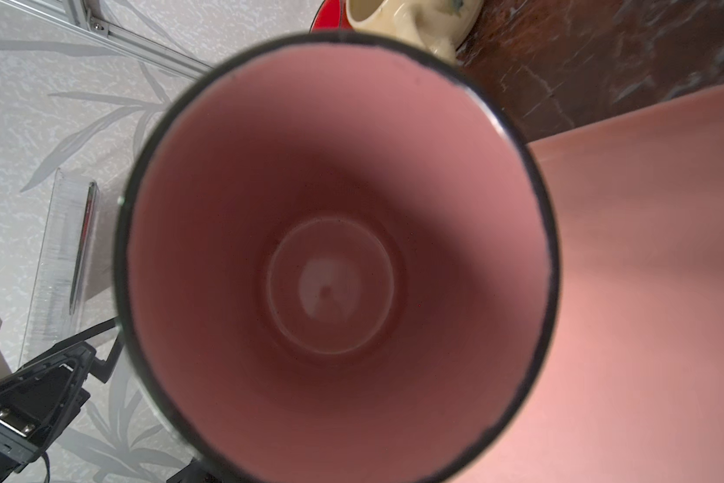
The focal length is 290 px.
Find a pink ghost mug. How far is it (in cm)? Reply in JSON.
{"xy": [357, 409], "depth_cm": 9.0}
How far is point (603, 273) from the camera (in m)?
0.16
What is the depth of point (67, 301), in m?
0.58
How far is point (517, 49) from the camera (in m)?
0.21
